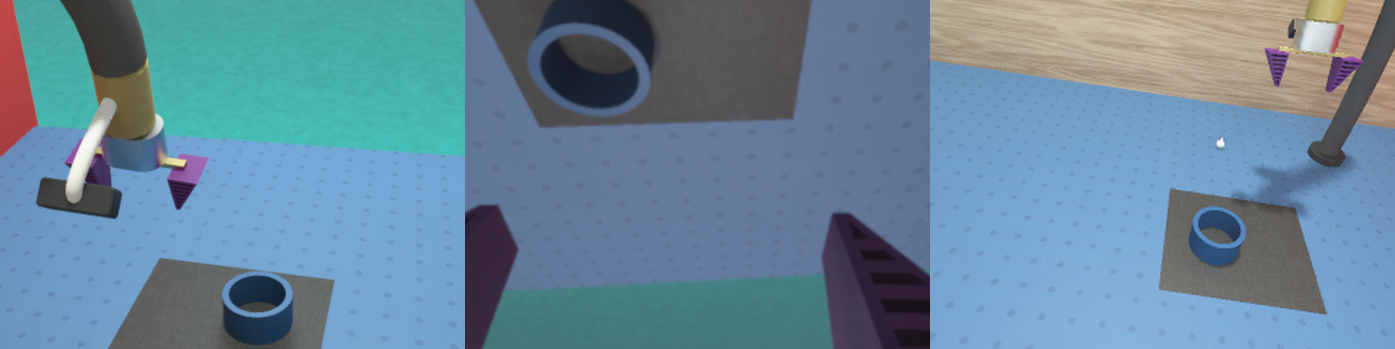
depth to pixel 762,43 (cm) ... 37
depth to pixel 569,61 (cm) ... 38
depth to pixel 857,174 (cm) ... 52
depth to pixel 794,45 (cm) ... 37
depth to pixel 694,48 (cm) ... 37
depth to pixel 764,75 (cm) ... 39
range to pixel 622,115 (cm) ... 44
